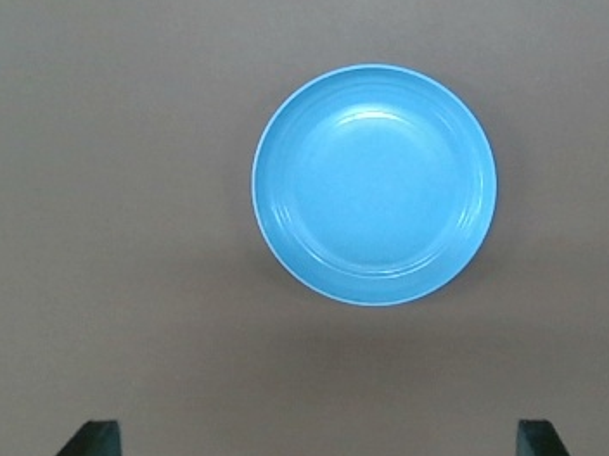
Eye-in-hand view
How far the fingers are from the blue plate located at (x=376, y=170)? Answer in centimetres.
Around 40.3 centimetres, I'd say.
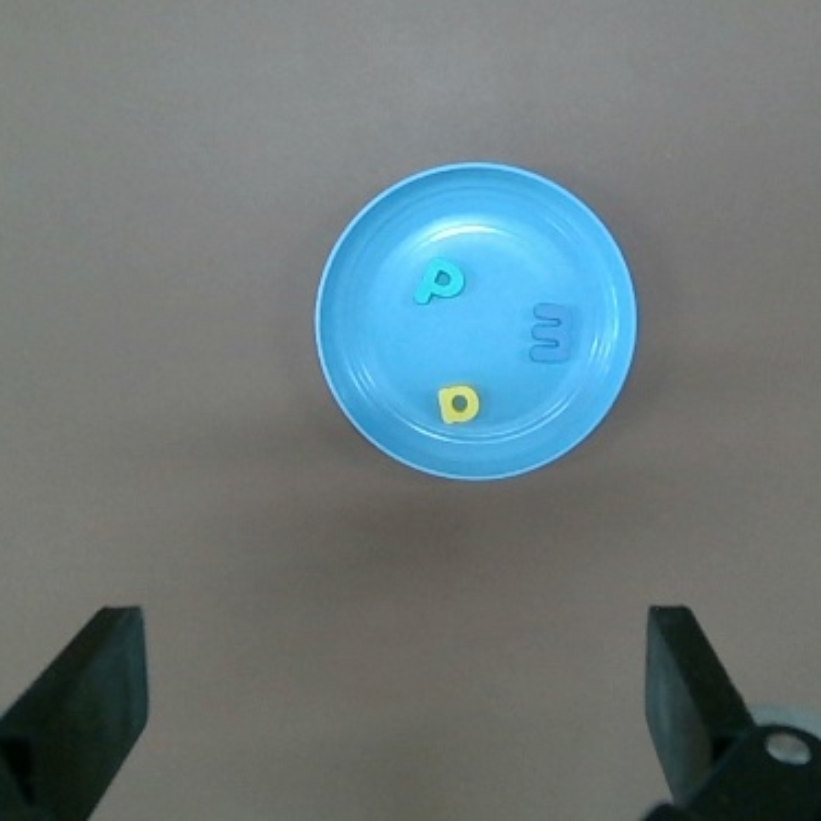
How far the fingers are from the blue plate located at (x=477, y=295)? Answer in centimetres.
Around 38.6 centimetres, I'd say.
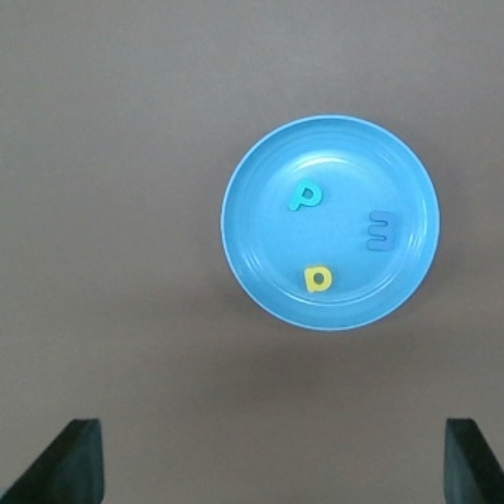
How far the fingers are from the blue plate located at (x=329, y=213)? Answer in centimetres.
Around 38.8 centimetres, I'd say.
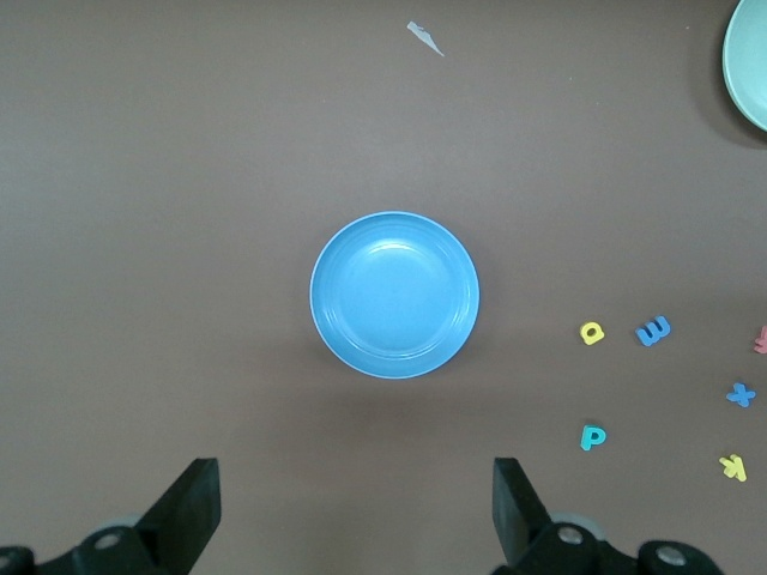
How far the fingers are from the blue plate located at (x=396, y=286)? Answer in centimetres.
Around 40.3 centimetres, I'd say.
